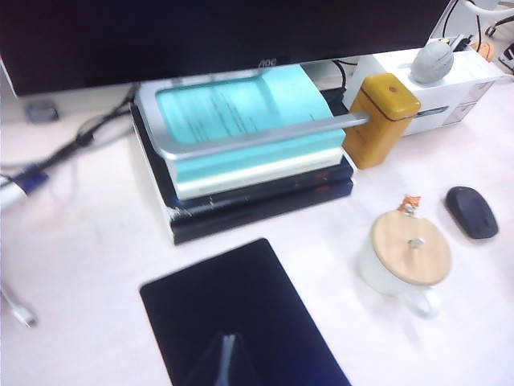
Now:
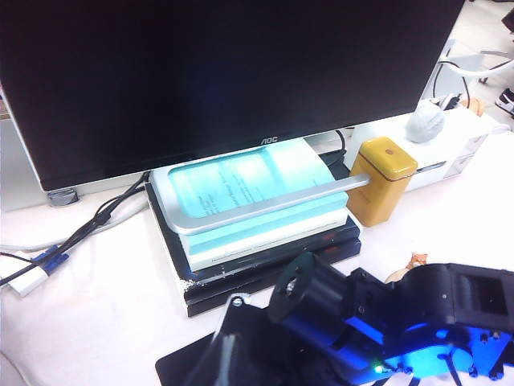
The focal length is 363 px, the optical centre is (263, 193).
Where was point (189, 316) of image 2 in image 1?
[176, 245]
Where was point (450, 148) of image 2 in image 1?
[454, 92]
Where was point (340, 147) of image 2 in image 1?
[340, 85]
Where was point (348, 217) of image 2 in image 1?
[343, 157]
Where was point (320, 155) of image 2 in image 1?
[319, 90]
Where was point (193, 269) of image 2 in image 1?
[180, 198]
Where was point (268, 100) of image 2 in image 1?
[270, 15]
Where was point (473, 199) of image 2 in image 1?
[469, 148]
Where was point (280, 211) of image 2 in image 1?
[274, 144]
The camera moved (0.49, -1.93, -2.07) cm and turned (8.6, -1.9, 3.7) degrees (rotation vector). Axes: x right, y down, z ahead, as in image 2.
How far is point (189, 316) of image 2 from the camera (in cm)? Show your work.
Match in image 1: (176, 245)
Lens distortion: small
Corrected for the turn = (176, 245) rotated by (-8.6, 1.9, -3.7) degrees = (191, 307)
Shift in y = 307 - 316 = -9 px, too small to triangulate
Depth: about 49.6 cm
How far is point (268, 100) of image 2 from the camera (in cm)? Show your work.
Match in image 1: (270, 15)
Lens distortion: small
Corrected for the turn = (270, 15) rotated by (-8.6, 1.9, -3.7) degrees = (272, 78)
Shift in y = 78 - 100 = -22 px
Pixels from centre = 78 - 193 = -115 px
Depth = (focal length * move down - pixels from centre * move ahead) / shift = (363 * (-1.93) - (-115) * (-2.07)) / (-22) = (-700.59 - 238.05) / (-22) = -938.64 / (-22) = 42.7 cm
